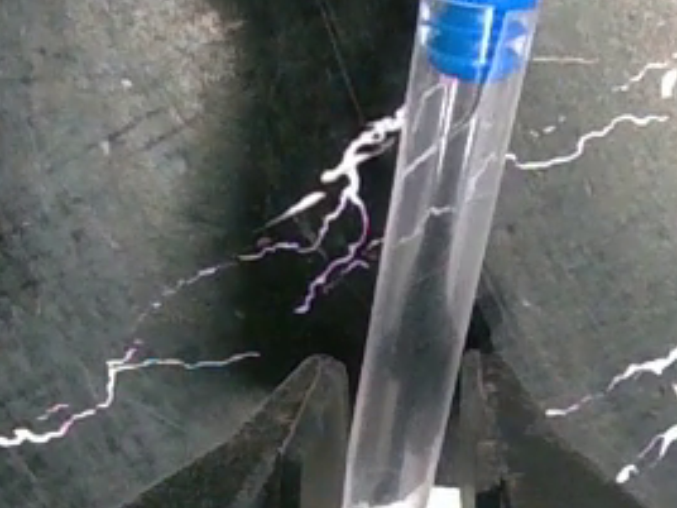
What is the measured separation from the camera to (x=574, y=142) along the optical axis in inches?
5.39

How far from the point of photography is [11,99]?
0.460 feet

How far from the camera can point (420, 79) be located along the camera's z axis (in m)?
0.131

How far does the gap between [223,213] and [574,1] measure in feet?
0.171

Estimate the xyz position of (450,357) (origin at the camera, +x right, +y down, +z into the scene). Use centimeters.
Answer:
(1.5, 1.4, 14.6)

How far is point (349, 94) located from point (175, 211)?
0.028 meters

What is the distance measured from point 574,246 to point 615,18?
0.030m

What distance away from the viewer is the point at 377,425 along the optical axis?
149 millimetres

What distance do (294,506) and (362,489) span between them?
4.5 centimetres

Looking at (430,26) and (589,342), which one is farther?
(589,342)

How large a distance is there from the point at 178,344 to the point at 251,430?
4.3cm

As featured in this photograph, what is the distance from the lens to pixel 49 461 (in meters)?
0.162

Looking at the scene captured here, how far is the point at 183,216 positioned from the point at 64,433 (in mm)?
39

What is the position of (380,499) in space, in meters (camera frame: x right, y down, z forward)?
(0.006, 0.035, 0.156)

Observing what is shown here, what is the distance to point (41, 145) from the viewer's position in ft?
0.467

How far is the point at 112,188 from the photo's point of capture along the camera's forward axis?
14.4 centimetres

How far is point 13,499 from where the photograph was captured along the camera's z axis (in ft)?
0.542

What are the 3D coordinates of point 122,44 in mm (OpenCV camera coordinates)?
(-26, -25, 136)

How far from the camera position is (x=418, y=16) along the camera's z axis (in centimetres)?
13.2
